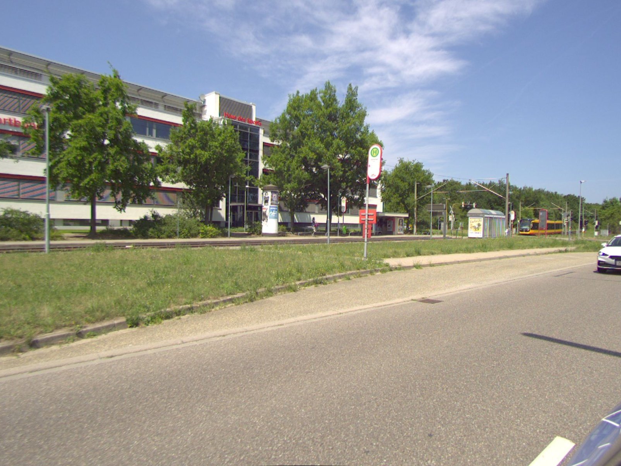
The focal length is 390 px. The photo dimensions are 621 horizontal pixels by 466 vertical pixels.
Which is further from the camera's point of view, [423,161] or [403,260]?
[423,161]

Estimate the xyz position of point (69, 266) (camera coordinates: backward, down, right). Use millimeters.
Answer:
(-9003, 756, -5675)

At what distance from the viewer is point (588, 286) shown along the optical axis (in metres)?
10.8

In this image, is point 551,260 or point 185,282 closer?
point 185,282

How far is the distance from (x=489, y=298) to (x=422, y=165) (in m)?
49.8

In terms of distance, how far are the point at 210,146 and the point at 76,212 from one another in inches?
554

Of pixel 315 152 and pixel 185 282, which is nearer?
pixel 185 282

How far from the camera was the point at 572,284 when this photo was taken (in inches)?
430

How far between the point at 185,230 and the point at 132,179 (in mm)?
4698

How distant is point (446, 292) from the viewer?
9.55 meters

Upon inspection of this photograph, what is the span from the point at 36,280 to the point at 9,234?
15.9 metres

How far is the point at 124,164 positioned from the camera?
2246 cm

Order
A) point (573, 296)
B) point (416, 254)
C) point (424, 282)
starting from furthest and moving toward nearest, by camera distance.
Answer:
1. point (416, 254)
2. point (424, 282)
3. point (573, 296)

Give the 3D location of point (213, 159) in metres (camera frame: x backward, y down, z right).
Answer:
(-27.97, -5.21, -7.10)

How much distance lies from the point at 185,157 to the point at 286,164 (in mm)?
10161

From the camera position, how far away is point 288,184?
35613mm

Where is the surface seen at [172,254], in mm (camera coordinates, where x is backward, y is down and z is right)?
(-12527, 684, -4526)

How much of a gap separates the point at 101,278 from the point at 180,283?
1775 mm

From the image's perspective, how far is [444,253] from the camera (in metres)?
18.6

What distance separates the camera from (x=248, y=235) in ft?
109

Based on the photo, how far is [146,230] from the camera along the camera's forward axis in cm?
2552

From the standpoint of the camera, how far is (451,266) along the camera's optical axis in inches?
573

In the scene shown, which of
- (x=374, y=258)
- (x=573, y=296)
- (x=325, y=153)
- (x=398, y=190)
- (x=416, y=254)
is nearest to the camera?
(x=573, y=296)
